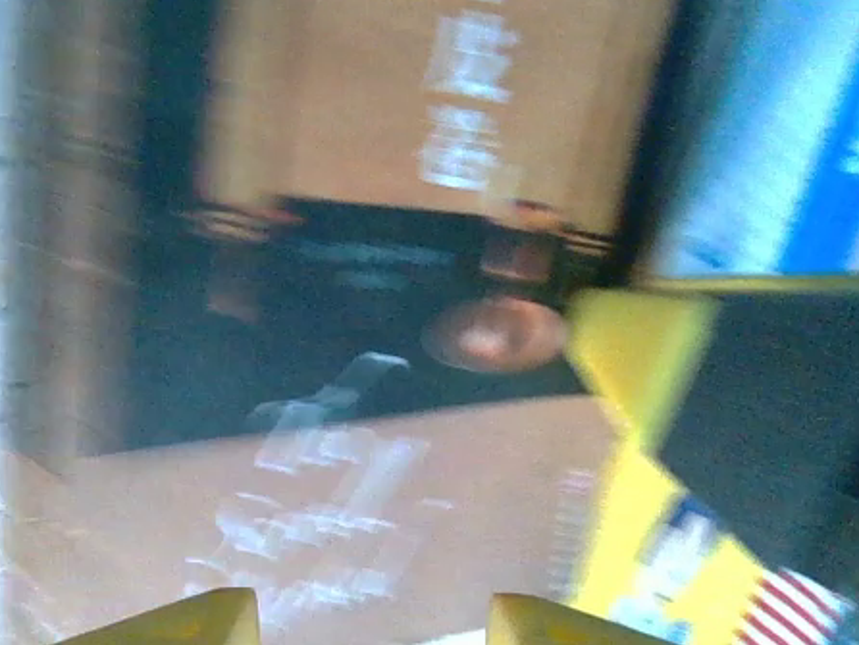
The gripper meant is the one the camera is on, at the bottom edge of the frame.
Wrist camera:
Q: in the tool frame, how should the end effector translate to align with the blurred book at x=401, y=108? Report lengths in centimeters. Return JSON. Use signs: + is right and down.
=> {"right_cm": 0.5, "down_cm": -5.0}
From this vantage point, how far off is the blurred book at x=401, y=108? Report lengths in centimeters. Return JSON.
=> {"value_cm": 14.0}
